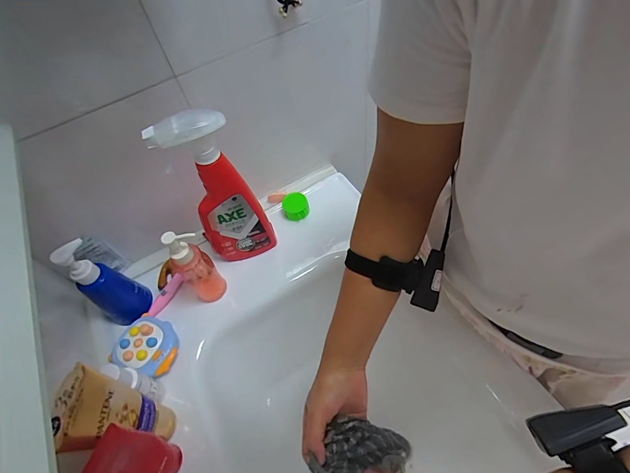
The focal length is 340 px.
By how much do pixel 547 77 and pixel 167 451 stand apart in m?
0.499

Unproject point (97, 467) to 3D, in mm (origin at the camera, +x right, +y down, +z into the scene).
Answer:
(-199, 211, 314)

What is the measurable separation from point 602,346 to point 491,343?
0.585 ft

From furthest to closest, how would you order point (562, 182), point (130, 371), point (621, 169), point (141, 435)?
point (130, 371), point (141, 435), point (562, 182), point (621, 169)

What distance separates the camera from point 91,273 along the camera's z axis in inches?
17.73

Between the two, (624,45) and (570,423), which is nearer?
(624,45)

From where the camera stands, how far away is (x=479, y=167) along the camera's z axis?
0.846 feet

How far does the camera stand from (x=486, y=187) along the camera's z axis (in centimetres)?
25.9

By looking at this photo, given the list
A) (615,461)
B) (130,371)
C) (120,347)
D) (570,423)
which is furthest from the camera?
(120,347)

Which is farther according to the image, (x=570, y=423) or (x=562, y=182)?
(x=570, y=423)

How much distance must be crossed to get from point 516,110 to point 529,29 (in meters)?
0.044

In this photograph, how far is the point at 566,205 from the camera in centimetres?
22.2

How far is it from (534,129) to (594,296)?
14.2 centimetres

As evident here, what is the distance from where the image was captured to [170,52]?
51.5cm

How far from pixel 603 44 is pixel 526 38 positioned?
3.3cm

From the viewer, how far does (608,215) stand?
0.209m

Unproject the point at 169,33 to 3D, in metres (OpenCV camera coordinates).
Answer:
(-0.195, -0.272, 0.461)

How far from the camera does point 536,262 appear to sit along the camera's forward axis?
0.889 feet

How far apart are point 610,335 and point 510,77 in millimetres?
214

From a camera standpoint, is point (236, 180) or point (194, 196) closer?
point (236, 180)

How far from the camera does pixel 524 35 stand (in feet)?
0.583

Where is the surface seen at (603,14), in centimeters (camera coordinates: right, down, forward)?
(13.1, -10.1, 15.6)

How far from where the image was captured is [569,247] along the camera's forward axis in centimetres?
24.3
